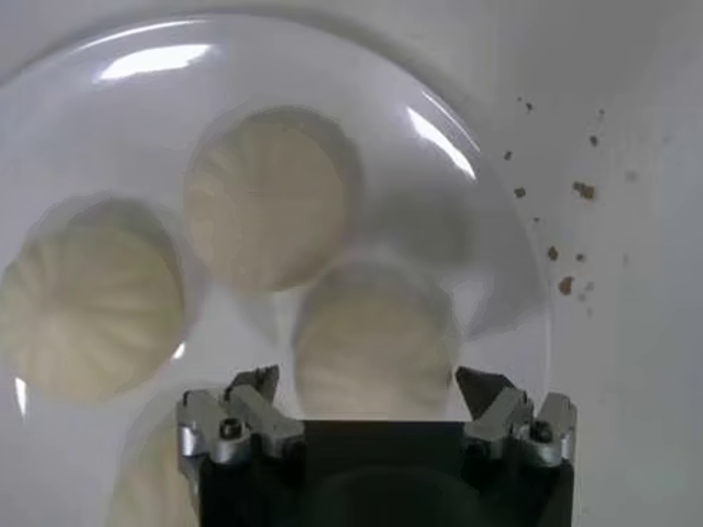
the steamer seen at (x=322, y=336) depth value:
no steamer in this image
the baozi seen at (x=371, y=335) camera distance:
0.235 meters
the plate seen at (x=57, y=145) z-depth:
0.220 meters
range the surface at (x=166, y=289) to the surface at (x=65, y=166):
0.077 meters
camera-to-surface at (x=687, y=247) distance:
0.288 meters
